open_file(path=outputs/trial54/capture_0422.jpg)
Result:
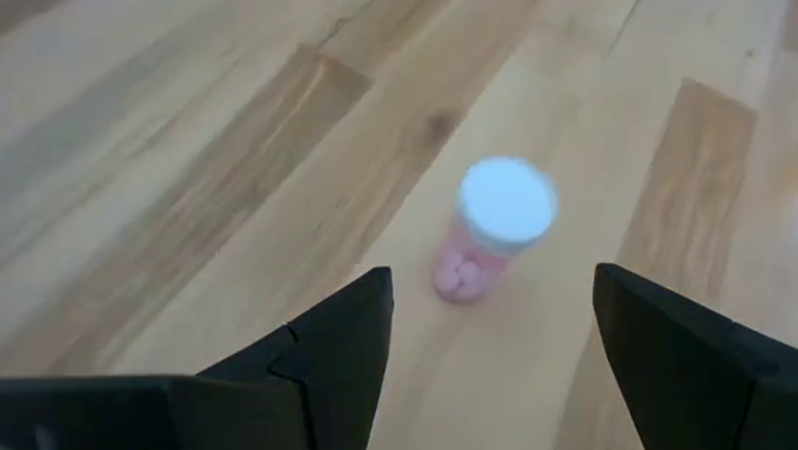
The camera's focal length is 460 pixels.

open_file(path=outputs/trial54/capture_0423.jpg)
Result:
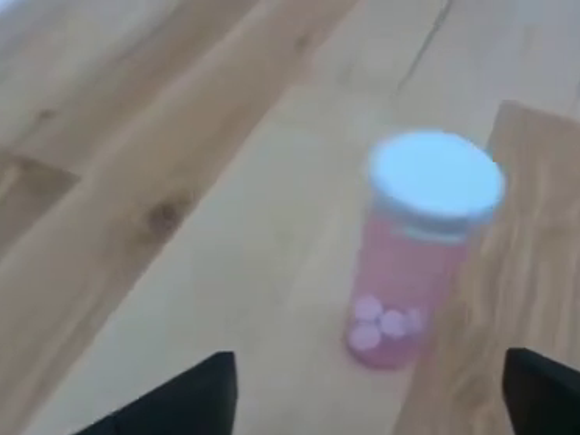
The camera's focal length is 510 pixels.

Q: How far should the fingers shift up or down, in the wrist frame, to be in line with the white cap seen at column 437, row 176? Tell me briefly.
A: Estimate: 4.2 cm up.
